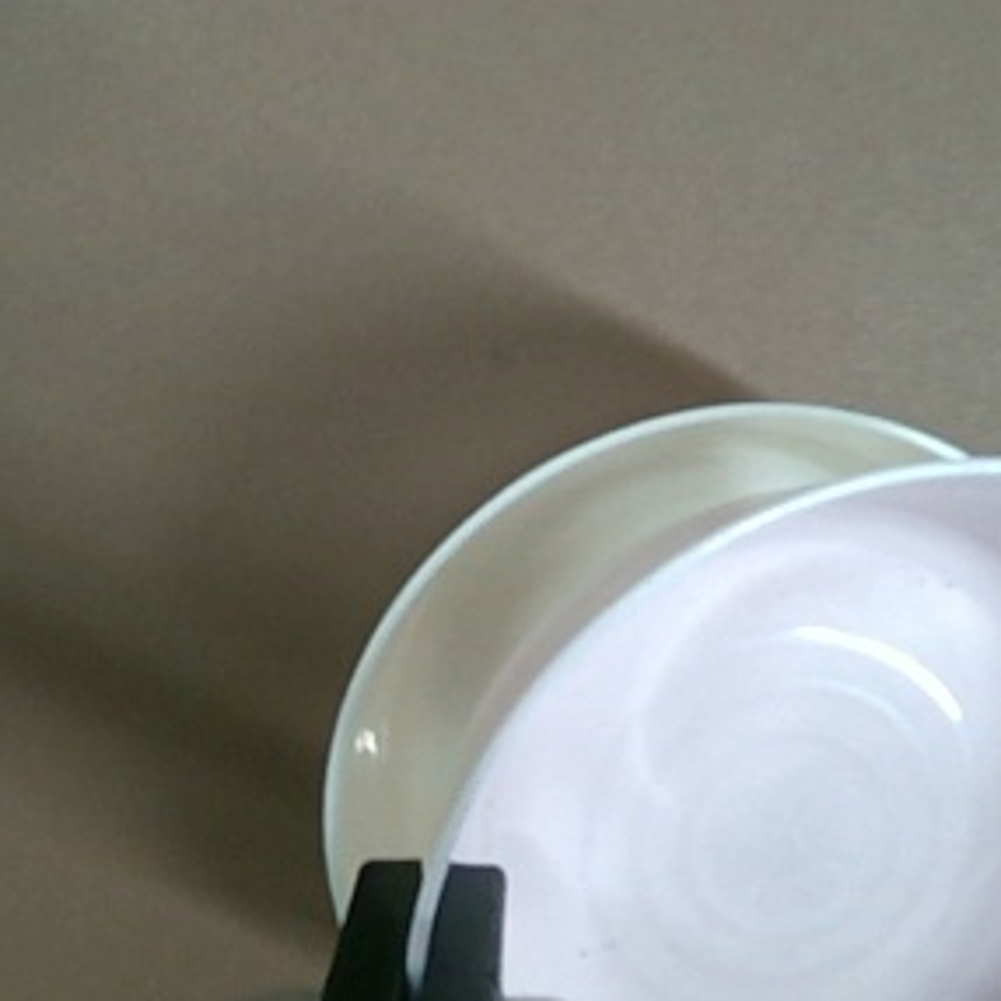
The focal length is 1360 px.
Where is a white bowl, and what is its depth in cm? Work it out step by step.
Position in the image: (474, 649)
Edge pixels: (322, 797), (817, 407)
Size in the image = sqrt((817 - 322)**2 + (797 - 407)**2) = 630 px
Actual size ~ 10.3 cm
Depth = focal length * actual size / size in the image = 1360 * 10.3 / 630 = 22.2 cm
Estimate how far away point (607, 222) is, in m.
0.213
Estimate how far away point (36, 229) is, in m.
0.204
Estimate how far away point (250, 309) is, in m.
0.210
